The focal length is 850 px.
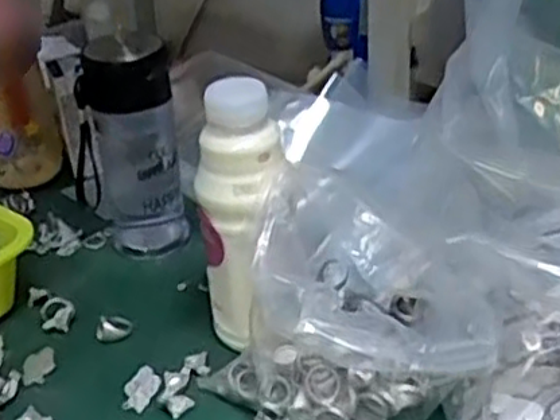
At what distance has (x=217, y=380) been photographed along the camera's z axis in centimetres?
57.3

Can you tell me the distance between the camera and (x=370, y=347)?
501mm

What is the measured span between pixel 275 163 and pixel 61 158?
364mm

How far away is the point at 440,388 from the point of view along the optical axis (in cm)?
53.6

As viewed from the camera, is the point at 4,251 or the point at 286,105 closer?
the point at 4,251

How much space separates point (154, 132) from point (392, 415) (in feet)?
0.935

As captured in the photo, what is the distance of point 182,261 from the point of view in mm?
707

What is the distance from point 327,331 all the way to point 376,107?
0.313 m

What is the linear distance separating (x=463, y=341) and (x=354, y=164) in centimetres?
30.7

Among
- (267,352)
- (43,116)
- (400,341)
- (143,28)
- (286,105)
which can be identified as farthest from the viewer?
(143,28)

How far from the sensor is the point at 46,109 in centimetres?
83.4

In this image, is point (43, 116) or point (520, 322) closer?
point (520, 322)

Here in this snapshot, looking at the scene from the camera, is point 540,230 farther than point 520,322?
Yes

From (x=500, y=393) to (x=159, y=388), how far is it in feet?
0.736

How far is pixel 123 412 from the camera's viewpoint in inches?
22.31

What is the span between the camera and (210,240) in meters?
0.574

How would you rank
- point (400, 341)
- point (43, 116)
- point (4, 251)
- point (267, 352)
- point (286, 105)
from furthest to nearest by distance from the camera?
point (43, 116) → point (286, 105) → point (4, 251) → point (267, 352) → point (400, 341)

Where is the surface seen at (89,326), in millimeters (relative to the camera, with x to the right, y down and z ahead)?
(-146, 89, 648)

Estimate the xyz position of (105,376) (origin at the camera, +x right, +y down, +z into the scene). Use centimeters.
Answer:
(-12.4, 11.8, 60.2)

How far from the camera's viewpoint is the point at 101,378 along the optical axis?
0.599m

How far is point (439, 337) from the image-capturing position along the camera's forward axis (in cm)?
49.1

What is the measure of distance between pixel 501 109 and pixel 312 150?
13.81 inches

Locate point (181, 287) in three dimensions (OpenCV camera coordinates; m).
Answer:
(-0.079, 0.062, 0.677)
